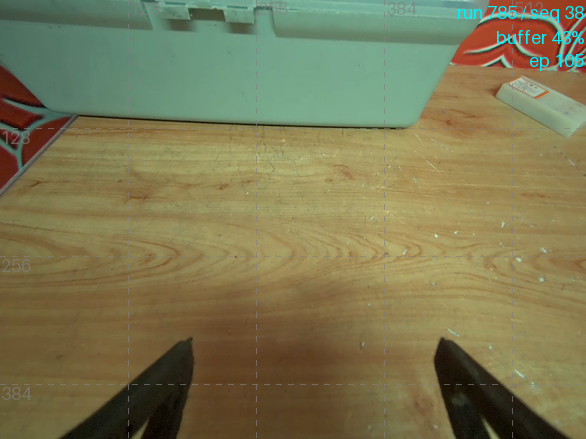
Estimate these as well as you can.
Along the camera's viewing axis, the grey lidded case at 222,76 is 8.5 inches out.
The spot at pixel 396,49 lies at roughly 7.7 inches from the camera.
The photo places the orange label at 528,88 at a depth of 11.5 inches.
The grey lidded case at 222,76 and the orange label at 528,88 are 14.8 inches apart.
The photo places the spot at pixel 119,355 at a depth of 6.0 inches.
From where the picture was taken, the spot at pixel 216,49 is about 7.9 inches away.
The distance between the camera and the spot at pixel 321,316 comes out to 6.3 inches.
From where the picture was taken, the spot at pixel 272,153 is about 9.7 inches away.
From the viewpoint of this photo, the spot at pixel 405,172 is 9.1 inches away.
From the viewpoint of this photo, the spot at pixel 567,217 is 7.9 inches away.
